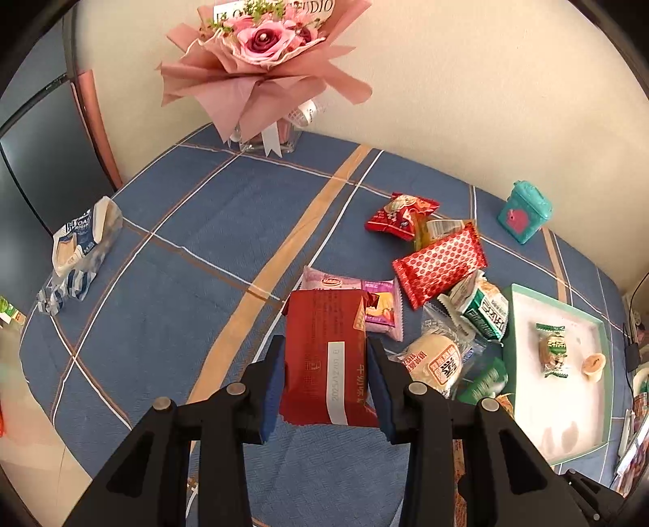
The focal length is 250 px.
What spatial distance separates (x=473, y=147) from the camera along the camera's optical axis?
38.4 cm

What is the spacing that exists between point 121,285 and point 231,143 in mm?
351

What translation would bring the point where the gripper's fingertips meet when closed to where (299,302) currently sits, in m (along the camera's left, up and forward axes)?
(0.012, 0.022, 0.000)

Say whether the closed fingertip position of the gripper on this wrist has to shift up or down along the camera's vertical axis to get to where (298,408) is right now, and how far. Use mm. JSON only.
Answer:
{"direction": "down", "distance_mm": 28}

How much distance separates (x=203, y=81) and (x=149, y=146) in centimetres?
79.4

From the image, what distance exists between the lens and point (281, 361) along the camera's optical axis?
0.341ft

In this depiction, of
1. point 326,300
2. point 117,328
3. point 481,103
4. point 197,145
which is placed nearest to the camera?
point 326,300

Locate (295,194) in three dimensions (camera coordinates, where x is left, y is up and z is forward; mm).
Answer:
(41, 123, 346)

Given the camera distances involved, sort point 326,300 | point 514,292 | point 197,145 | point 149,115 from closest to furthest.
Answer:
point 326,300 → point 514,292 → point 197,145 → point 149,115

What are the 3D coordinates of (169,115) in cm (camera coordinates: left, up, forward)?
(54.0, 57.3, 61.0)

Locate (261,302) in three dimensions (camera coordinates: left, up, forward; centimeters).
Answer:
(6.4, -2.5, 25.2)

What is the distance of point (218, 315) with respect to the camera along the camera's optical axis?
0.240 metres

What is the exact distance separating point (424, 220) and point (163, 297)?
32.3cm

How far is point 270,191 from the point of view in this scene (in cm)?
34.7

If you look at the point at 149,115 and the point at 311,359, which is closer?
the point at 311,359

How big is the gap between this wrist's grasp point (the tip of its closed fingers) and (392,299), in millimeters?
125

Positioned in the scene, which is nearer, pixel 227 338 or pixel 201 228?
pixel 227 338

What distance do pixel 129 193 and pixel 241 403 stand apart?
1.587 ft

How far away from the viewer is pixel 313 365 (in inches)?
4.47

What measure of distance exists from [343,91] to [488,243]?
0.315m

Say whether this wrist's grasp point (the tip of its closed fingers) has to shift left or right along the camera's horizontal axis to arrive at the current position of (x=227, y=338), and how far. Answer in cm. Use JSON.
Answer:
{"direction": "left", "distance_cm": 9.5}

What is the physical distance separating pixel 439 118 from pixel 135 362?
613mm

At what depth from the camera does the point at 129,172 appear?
2.886 ft

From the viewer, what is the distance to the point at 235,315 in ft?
0.793

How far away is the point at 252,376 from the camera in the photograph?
0.285 feet

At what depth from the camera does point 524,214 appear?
30.3 centimetres

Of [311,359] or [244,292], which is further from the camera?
[244,292]
